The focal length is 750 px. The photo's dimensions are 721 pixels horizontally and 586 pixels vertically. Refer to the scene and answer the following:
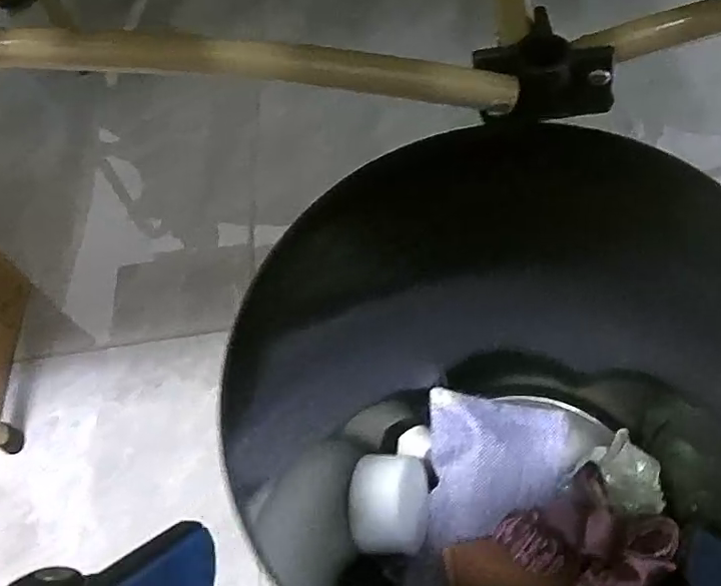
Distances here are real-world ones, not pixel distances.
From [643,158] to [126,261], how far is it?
0.484 m

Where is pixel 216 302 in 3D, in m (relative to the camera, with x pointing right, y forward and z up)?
(-0.118, 0.605, -0.006)

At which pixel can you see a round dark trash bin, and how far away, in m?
(530, 234), 0.338 m

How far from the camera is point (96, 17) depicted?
822 mm

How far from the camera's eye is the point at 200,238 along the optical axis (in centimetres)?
63.8

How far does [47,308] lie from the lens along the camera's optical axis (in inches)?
25.01

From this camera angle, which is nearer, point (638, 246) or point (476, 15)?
point (638, 246)

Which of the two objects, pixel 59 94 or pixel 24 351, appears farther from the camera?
pixel 59 94

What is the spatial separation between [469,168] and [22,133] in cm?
62.3

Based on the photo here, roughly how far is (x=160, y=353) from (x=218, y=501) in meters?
0.135

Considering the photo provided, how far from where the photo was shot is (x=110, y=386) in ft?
1.923

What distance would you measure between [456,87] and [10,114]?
0.693m

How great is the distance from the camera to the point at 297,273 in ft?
0.970

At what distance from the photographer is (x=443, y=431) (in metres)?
0.474

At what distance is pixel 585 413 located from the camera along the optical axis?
49.3 cm

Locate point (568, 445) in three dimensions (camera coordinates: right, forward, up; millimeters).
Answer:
(139, 481, -102)

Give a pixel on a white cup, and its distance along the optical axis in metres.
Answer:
(389, 503), 0.424 metres

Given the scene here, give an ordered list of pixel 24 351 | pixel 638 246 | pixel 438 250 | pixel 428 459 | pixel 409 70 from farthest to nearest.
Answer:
1. pixel 24 351
2. pixel 428 459
3. pixel 438 250
4. pixel 638 246
5. pixel 409 70

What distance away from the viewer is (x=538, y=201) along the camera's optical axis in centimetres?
31.9

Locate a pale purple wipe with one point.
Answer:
[500,465]
